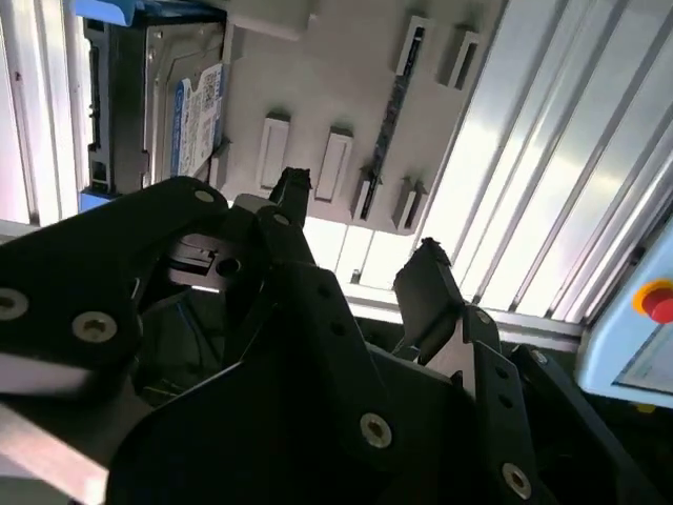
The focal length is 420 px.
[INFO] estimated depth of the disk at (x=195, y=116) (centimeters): 22
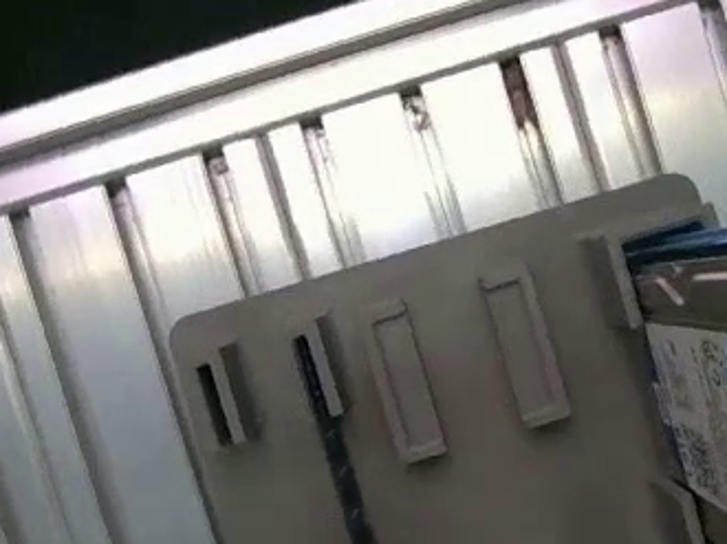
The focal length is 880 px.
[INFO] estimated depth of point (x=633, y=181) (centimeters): 32
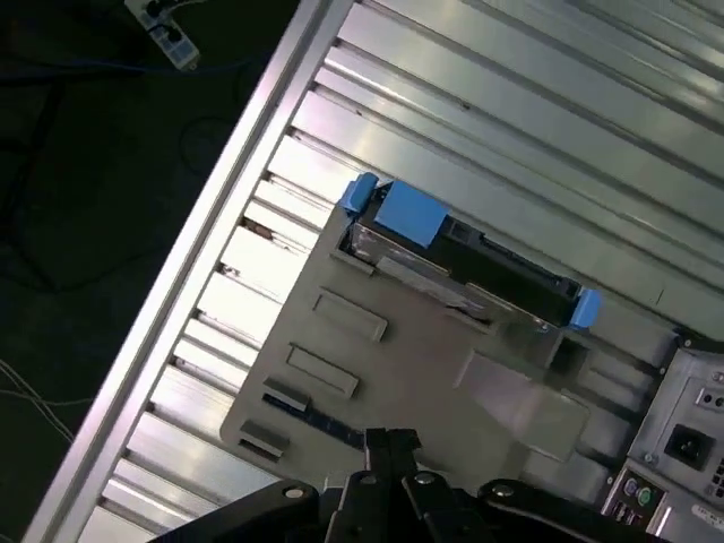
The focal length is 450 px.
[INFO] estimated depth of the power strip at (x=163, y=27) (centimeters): 111
